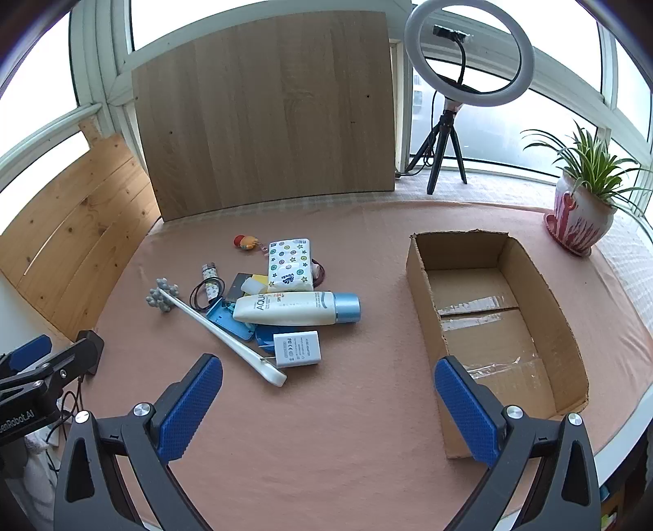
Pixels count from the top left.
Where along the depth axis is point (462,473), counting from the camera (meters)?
0.167 meters
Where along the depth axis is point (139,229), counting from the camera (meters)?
0.468 meters
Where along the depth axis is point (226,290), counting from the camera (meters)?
0.349 meters
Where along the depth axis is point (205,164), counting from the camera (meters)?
0.448 meters
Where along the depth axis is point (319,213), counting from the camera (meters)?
0.459 meters
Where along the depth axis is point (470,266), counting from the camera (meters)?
0.332 meters
